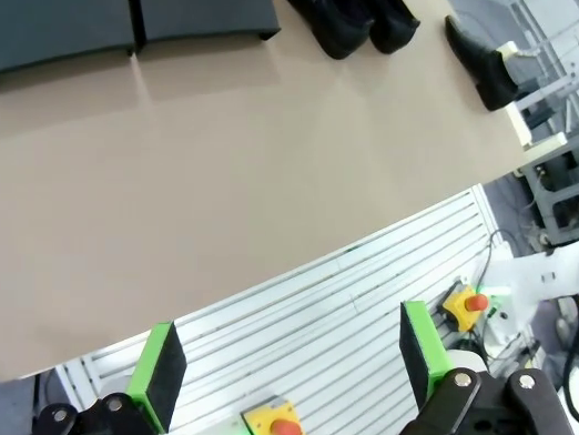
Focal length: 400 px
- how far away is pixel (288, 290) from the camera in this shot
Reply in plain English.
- 28.0in from the camera.
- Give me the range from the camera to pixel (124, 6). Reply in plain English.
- Depth: 18.1in.
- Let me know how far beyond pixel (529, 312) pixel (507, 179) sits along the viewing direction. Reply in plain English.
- It's 62.1in deeper.
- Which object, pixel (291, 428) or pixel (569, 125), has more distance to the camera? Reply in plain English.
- Pixel (569, 125) is the more distant one.
